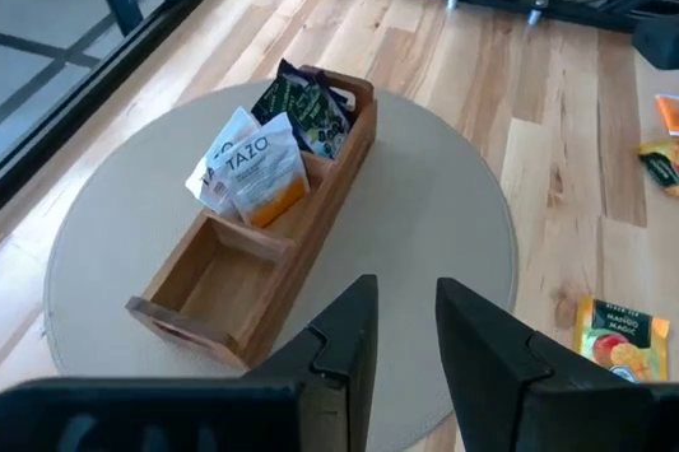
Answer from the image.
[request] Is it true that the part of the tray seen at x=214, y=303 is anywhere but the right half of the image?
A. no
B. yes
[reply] B
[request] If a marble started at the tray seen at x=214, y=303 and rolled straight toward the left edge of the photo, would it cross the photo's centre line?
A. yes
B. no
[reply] B
